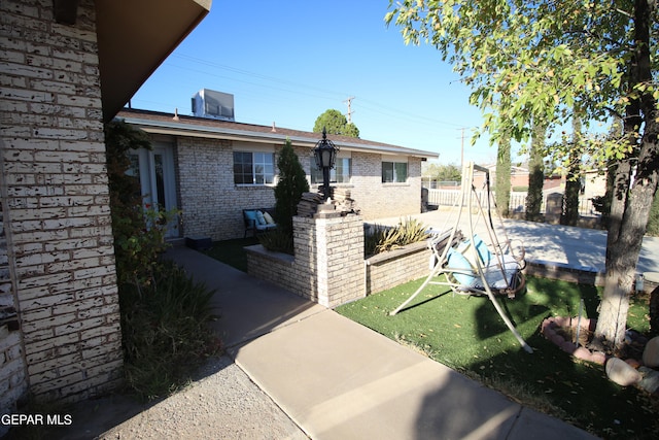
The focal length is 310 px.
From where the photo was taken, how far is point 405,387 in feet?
8.59

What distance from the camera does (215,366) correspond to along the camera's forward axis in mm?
2967

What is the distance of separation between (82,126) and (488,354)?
13.5ft

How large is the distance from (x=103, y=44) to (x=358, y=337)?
389 centimetres

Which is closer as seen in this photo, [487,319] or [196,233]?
[487,319]

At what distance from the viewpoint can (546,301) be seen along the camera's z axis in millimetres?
4688

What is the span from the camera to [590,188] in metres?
29.8

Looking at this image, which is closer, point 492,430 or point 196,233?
point 492,430

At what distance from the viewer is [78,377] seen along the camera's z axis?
241cm

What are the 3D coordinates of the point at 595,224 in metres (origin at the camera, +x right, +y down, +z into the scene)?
(10.25, 0.16, 12.02)

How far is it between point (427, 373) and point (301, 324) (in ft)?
5.26

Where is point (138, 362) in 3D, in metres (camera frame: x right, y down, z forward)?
(-1.66, 1.24, 2.72)

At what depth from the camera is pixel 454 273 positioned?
4.89 metres

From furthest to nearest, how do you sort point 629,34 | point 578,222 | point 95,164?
point 578,222
point 629,34
point 95,164

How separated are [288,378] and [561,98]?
3.36 m

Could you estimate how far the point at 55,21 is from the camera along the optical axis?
2193 mm

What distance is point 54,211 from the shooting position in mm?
2234

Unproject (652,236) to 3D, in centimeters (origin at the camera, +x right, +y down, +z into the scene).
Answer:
(1050, 54, 1016)

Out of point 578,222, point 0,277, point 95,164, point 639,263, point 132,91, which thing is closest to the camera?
point 0,277

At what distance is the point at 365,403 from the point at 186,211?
776 cm

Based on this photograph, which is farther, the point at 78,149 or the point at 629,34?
the point at 629,34

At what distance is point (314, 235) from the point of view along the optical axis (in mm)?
4285

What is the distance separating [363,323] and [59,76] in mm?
3683
